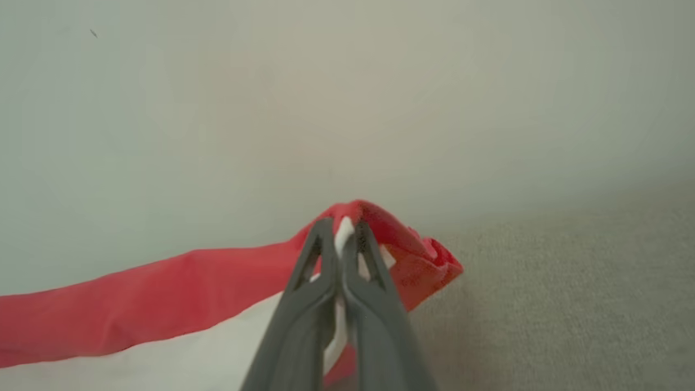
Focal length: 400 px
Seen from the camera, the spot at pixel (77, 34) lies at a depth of 46 centimeters.
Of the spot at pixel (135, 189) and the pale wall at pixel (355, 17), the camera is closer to the pale wall at pixel (355, 17).
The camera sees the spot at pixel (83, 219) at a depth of 63 centimeters.
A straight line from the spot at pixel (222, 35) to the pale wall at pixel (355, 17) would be 14 centimeters long.
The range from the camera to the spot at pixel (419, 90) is 41 centimeters.
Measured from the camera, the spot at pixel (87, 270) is 69 centimeters away.
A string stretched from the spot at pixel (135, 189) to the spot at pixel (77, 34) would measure 21 centimeters.
